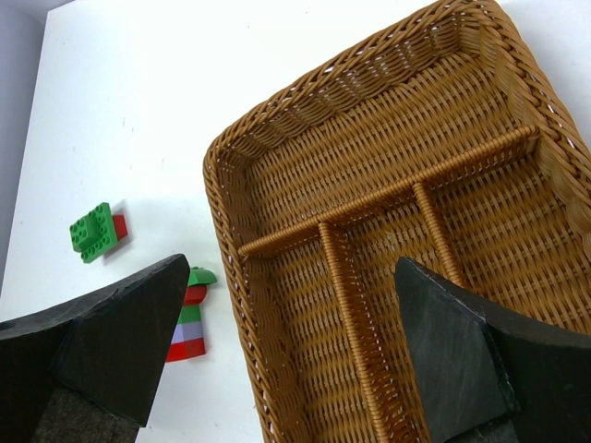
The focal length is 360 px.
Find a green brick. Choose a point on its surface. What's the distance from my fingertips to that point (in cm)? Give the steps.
Where the fingertips would meet: pixel (289, 264), depth ≈ 14.9 cm
Green brick: pixel (93, 234), depth ≈ 47.8 cm
Ahead = object depth - fingertip depth = 47.8 - 14.9 = 32.9 cm
Right of the fingertips ≈ -27.2 cm
Down from the fingertips ≈ 0.2 cm
Straight-line distance = √(ahead² + right² + down²) = √(32.9² + (-27.2)² + 0.2²) = 42.7 cm
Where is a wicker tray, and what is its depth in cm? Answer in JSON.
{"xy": [429, 147], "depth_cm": 32.2}
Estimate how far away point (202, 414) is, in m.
0.408
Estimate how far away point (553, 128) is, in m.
0.237
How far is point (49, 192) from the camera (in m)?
0.609
